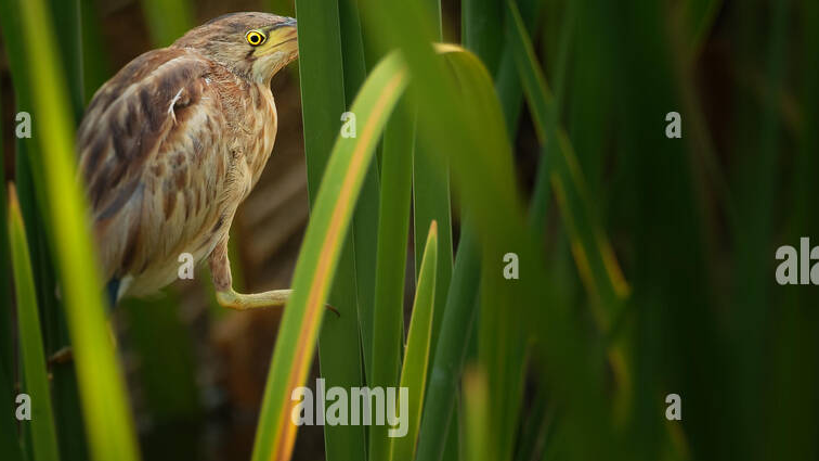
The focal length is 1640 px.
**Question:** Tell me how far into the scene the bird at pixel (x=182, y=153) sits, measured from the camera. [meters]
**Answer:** 1.03 m or so.

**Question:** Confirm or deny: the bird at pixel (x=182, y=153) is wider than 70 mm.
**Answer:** Yes

